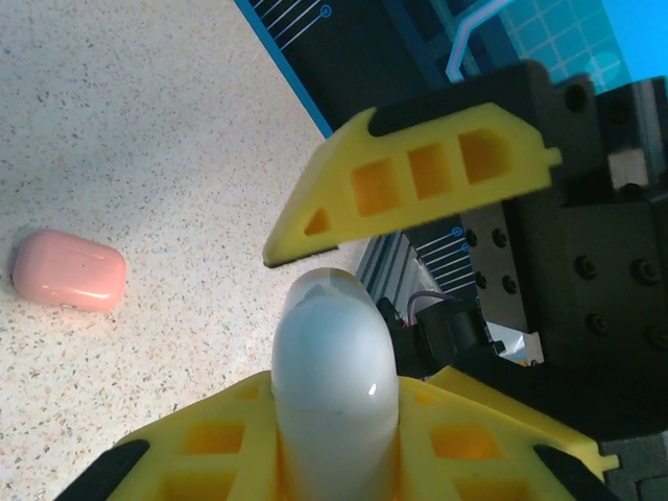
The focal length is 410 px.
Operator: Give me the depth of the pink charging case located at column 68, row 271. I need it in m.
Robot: Roughly 0.236 metres.
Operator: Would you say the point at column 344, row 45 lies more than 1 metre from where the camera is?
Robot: no
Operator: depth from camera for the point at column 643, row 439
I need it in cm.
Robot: About 9.0 centimetres.
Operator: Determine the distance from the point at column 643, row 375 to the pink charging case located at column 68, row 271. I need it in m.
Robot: Close to 0.271 metres.
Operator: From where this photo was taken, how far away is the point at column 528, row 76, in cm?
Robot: 8.1 centimetres, roughly.
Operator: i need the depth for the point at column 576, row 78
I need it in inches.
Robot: Somewhere near 3.4 inches.
